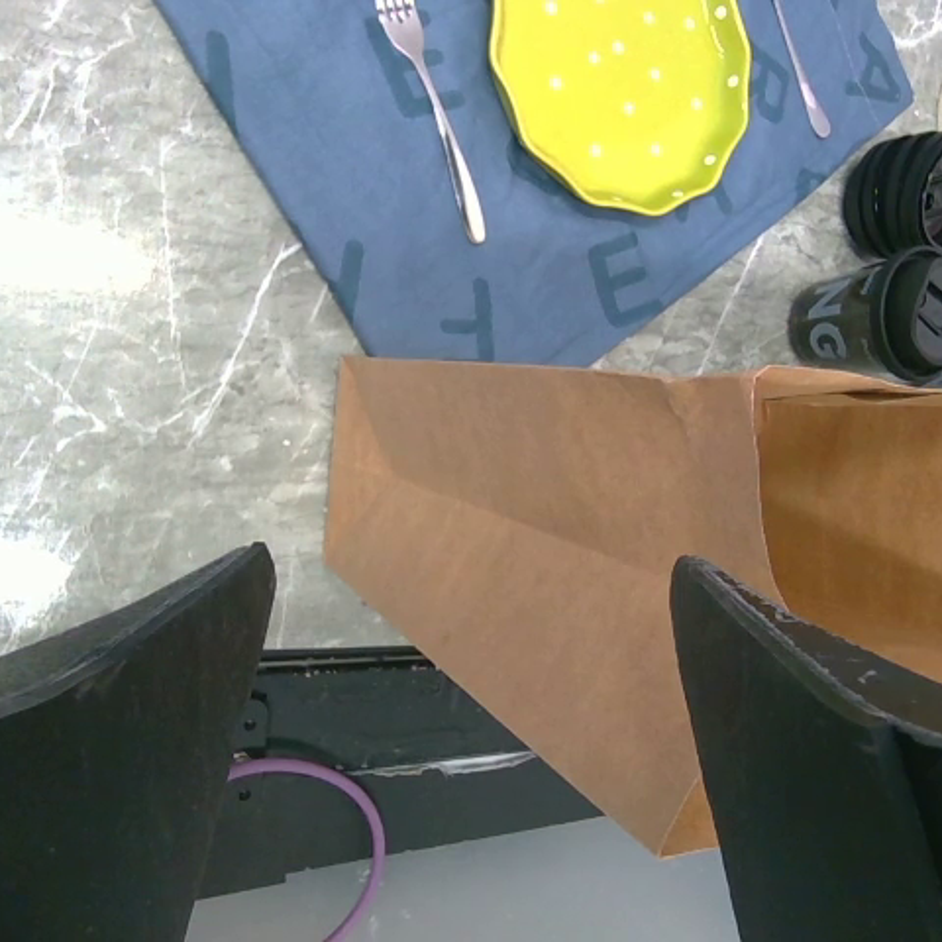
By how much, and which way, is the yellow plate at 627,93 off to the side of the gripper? 3.2 inches right.
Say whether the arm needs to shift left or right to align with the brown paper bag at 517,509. Right.
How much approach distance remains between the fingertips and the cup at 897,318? ~12.3 inches.
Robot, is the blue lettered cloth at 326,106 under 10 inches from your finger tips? No.
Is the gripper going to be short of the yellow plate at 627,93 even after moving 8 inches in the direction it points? Yes.
